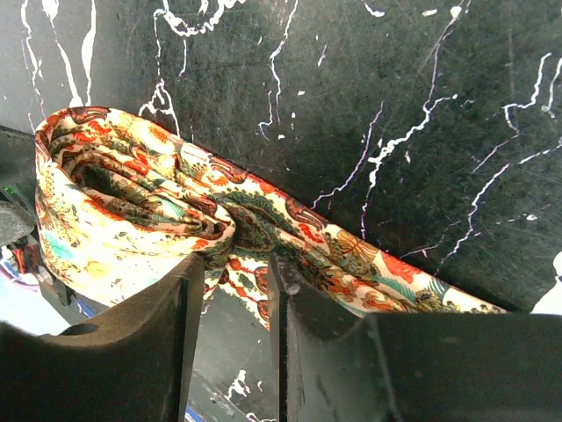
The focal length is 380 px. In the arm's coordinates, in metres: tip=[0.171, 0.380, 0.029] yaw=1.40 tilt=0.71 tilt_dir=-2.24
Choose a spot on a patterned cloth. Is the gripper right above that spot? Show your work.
Patterned cloth: at (142, 201)
Going straight down, the gripper lands at: (233, 259)
Gap right in the picture: about -0.043 m
Gap up in the picture: about 0.014 m
Picture right, in the arm's axes = (cos(yaw), sin(yaw)) = (cos(1.40), sin(1.40)) = (0.170, 0.985)
Picture up, in the arm's axes = (-sin(yaw), cos(yaw)) = (-0.985, 0.170)
Move = gap right * picture right + gap up * picture up = -0.043 * (0.170, 0.985) + 0.014 * (-0.985, 0.170) = (-0.021, -0.040) m
New position = tip + move = (0.171, 0.380) + (-0.021, -0.040) = (0.150, 0.340) m
Distance to move = sqrt((-0.021)^2 + (-0.040)^2) = 0.045 m
Lined up (within 0.02 m)? 0.045 >= 0.02, so no
